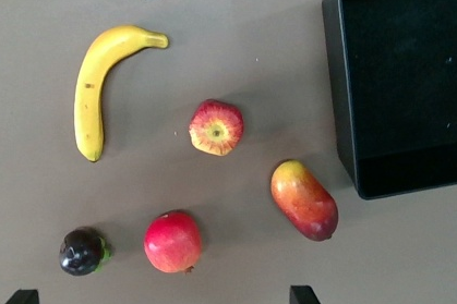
How wide is the small dark fruit at [85, 250], so I know how far to open the claw, in cm? Tell me briefly.
Answer: Close to 6.5 centimeters.
Measure the width of the small red apple at [216, 128] from the image. Answer in cm. Tell me briefly.
Answer: Probably around 6.3 centimeters.
i wonder if the round red pomegranate is wider than 19 centimeters
Write 1 for yes and 0 for no.
Answer: 0
Camera-to-small dark fruit at [85, 250] range, in cm? Tell me briefly.
Answer: That's 57.1 centimeters.
